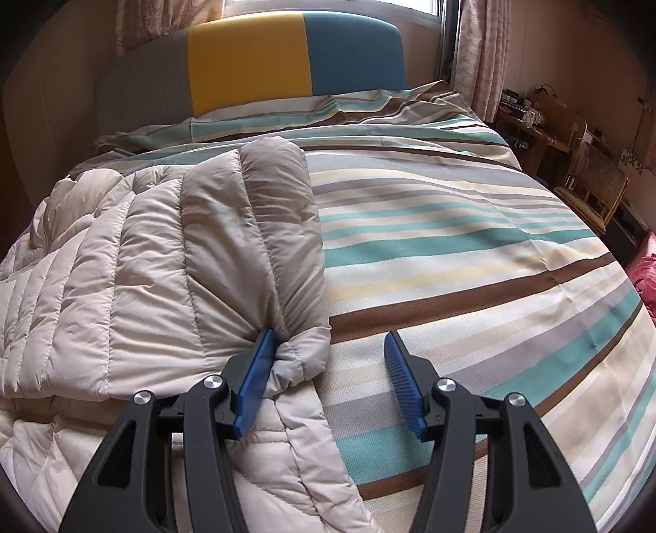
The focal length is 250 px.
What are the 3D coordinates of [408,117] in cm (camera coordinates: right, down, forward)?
(23.4, -45.4, 59.4)

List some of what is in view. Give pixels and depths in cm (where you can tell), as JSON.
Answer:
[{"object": "sleeve cuff", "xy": [303, 352], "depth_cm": 10.6}, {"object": "striped bedcover", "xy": [471, 262], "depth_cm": 16.5}, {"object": "chair", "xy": [591, 184]}, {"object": "folded sleeve", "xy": [283, 229], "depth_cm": 12.7}, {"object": "beige quilted puffer coat", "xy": [156, 262], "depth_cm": 11.5}]

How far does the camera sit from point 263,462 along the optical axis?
0.071 meters

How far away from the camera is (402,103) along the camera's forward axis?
1.993ft

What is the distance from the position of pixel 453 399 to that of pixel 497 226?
194 millimetres

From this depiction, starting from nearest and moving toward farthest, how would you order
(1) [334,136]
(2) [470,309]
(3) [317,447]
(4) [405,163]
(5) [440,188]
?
(3) [317,447] → (2) [470,309] → (5) [440,188] → (4) [405,163] → (1) [334,136]

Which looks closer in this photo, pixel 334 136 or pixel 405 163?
pixel 405 163

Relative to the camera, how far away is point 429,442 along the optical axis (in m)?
0.090

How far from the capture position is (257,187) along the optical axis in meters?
0.135

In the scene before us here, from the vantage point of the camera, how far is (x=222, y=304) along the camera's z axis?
111 mm

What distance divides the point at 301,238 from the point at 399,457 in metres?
0.115

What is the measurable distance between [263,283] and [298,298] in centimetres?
1.7

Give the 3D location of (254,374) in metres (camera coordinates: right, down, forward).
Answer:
(-0.026, 0.035, 0.082)

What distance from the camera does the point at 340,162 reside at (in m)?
0.235

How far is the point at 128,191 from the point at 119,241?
0.105 metres

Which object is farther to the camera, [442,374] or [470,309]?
[470,309]

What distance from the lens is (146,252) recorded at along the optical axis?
0.117 meters

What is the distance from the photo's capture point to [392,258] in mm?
166
